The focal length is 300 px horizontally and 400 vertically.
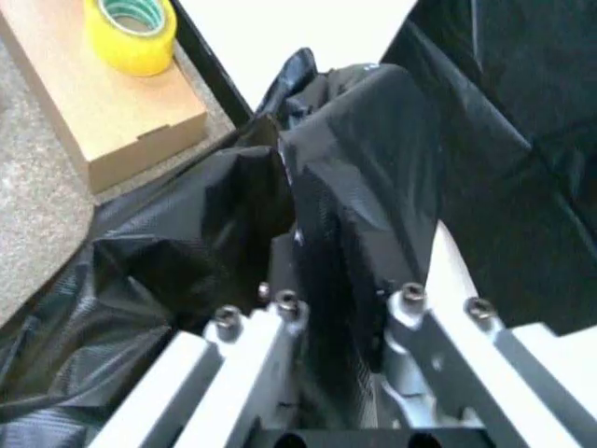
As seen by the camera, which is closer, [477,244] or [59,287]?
[59,287]

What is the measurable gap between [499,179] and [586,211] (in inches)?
2.84

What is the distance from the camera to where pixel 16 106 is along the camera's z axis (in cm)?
40.8

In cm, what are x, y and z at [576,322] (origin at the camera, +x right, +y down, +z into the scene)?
(28.2, 7.3, 29.8)

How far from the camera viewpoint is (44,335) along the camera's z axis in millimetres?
123

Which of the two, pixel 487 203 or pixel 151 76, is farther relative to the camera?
pixel 151 76

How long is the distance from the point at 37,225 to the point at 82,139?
0.096m

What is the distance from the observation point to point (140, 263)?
5.45 inches

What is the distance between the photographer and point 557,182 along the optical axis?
29.2 cm

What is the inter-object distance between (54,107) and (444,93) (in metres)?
0.468

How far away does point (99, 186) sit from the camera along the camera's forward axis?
0.412 meters

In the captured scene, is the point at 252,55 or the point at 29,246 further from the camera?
the point at 252,55

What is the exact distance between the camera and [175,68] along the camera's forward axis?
0.492 meters

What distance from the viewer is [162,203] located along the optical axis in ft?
0.496

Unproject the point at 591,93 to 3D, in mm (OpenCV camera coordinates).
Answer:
(249, -82, 251)

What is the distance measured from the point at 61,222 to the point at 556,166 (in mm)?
564

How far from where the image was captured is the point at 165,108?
1.496ft

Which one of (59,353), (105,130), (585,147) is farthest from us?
(105,130)

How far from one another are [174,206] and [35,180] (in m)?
0.365

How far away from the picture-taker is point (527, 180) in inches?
11.97

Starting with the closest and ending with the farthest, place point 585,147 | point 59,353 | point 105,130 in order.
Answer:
point 59,353, point 585,147, point 105,130

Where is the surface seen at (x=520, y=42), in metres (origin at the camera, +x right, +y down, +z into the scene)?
(0.194, -0.117, 0.256)

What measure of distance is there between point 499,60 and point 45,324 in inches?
13.91
